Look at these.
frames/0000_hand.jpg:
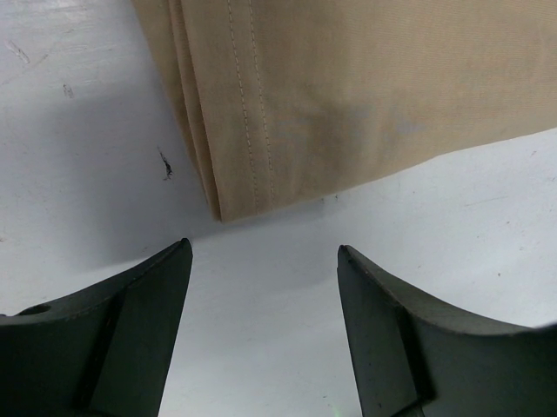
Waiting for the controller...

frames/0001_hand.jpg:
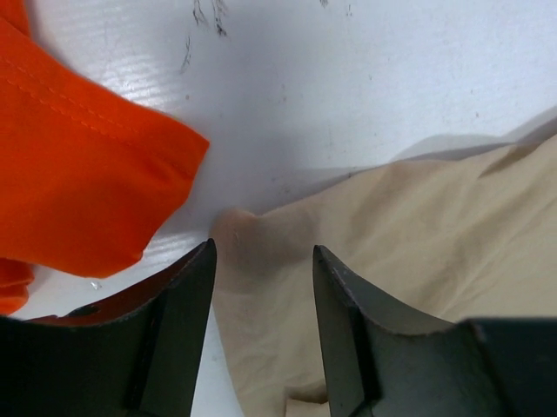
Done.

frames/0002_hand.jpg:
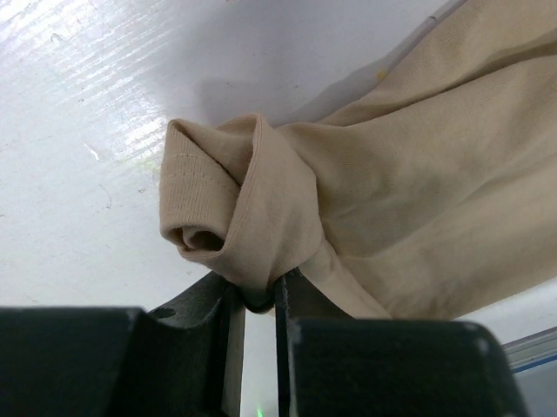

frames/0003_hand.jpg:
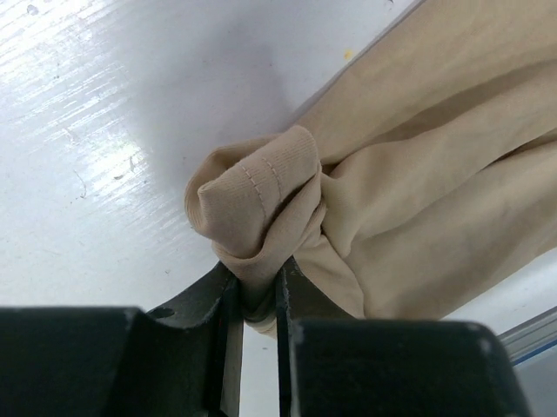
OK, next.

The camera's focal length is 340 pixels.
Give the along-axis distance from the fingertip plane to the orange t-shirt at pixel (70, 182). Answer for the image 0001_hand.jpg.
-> 0.6 centimeters.
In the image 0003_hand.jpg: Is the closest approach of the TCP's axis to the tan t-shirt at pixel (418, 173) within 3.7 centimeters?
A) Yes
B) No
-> B) No
